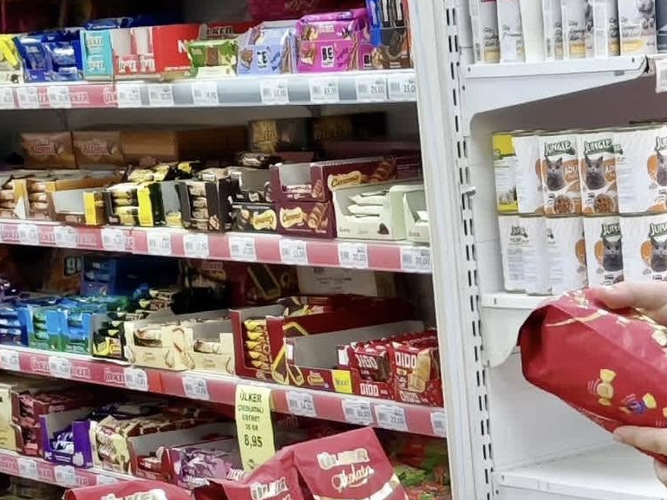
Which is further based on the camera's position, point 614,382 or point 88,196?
point 88,196

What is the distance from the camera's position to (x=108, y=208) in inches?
179

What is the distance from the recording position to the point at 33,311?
499 cm

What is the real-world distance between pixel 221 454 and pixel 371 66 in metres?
1.35

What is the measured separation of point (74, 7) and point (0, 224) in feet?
2.17

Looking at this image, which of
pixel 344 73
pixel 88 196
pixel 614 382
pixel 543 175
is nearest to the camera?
pixel 614 382

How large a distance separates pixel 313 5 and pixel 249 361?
886mm

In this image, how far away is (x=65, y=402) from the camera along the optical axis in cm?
513

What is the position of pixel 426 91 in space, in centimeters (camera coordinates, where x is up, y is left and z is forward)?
(31, -18, 324)

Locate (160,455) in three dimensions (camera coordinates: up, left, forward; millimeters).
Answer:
(-552, 461, 4573)

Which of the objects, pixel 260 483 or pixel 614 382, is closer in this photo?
pixel 614 382

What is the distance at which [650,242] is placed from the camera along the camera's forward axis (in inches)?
113

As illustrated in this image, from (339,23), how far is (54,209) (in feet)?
4.67

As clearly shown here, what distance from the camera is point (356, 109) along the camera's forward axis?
4500 millimetres

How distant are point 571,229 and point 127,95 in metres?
1.60

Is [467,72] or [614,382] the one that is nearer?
[614,382]

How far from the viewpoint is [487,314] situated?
3280 millimetres

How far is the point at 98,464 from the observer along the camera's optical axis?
4.85 metres

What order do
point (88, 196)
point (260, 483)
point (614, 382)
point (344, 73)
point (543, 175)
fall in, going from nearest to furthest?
point (614, 382) < point (260, 483) < point (543, 175) < point (344, 73) < point (88, 196)

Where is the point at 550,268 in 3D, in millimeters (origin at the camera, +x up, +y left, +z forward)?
(-34, -403, 3105)

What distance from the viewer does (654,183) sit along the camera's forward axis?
288 centimetres

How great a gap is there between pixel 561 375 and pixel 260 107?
3.18 metres

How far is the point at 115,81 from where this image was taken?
14.4 ft
